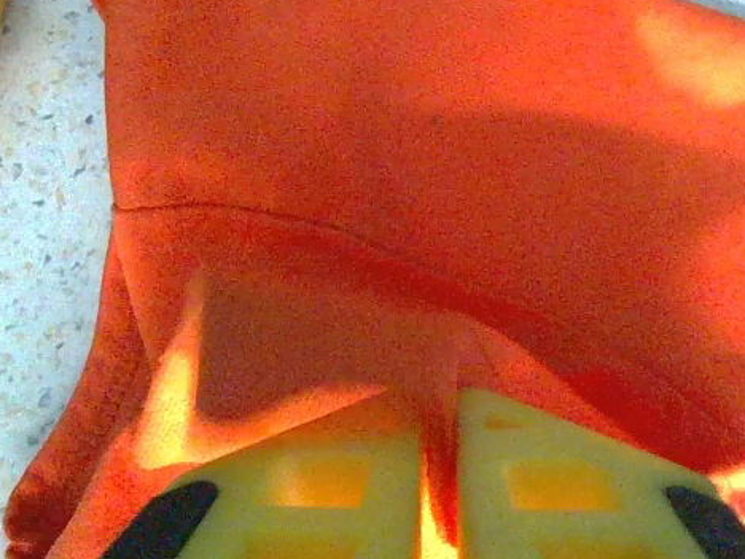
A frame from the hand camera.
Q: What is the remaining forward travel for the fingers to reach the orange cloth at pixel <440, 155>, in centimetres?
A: around 8.9 cm
